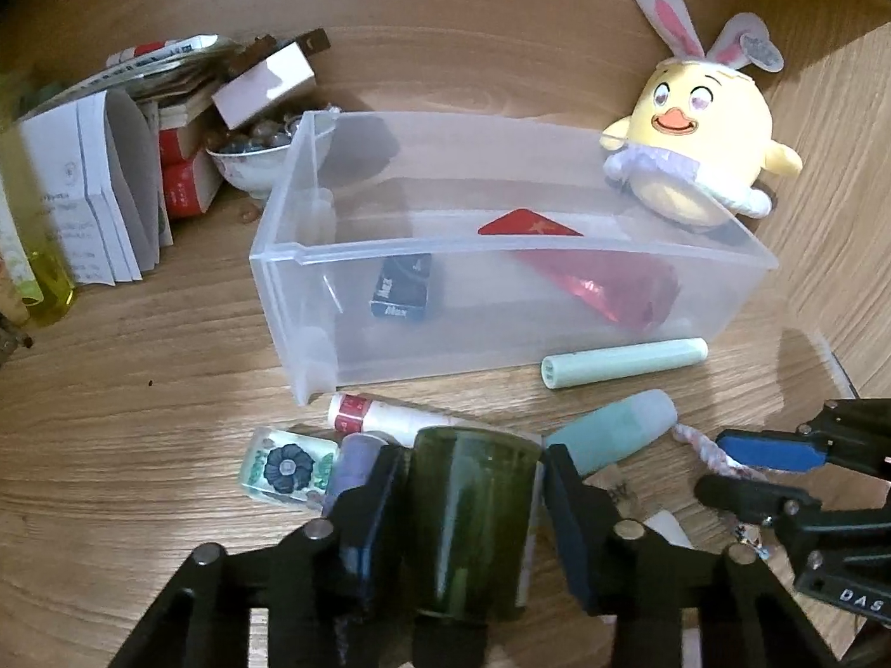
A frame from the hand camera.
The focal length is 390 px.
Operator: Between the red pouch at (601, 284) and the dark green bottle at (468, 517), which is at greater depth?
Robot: red pouch
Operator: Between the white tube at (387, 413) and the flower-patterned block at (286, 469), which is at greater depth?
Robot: white tube
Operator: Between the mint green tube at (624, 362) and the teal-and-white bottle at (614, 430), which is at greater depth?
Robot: mint green tube
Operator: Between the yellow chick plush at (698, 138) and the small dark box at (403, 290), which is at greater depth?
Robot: yellow chick plush
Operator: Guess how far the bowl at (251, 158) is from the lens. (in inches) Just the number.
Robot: 8.1
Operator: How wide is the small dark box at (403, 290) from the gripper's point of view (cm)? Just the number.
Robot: 1.8
